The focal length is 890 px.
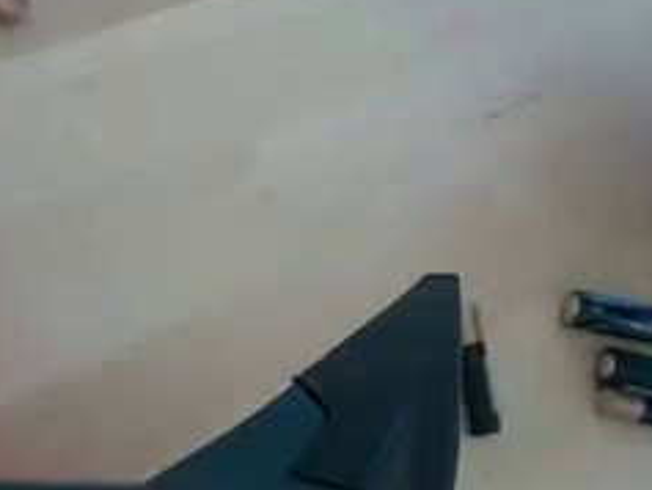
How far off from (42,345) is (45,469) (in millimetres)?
34

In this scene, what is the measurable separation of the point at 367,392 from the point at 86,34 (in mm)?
239

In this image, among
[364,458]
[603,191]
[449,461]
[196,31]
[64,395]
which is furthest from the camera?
[603,191]

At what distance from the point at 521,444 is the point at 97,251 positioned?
14.9cm

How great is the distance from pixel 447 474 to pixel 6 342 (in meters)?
0.198

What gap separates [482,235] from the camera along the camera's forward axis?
30.9cm

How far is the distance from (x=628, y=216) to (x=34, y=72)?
210 millimetres

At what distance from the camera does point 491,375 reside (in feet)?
0.976

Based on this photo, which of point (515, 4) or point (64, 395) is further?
point (515, 4)

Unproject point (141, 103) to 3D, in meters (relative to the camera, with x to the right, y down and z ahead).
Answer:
(-0.057, -0.045, 0.288)

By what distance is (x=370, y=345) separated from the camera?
0.281 feet

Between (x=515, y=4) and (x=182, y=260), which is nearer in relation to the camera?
(x=182, y=260)

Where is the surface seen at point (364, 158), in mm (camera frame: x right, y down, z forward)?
(14, -30, 303)

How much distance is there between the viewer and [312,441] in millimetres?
68

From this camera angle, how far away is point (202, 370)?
280 millimetres

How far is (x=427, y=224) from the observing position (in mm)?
305

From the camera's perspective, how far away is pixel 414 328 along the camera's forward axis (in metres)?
0.089

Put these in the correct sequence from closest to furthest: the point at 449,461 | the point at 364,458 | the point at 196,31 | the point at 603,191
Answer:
the point at 364,458
the point at 449,461
the point at 196,31
the point at 603,191

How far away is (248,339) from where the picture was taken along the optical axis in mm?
284

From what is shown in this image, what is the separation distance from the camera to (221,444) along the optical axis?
0.227 feet

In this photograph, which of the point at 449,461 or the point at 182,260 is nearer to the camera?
the point at 449,461

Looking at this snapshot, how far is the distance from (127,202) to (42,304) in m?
0.038

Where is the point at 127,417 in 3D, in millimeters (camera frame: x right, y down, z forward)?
(-55, 49, 273)
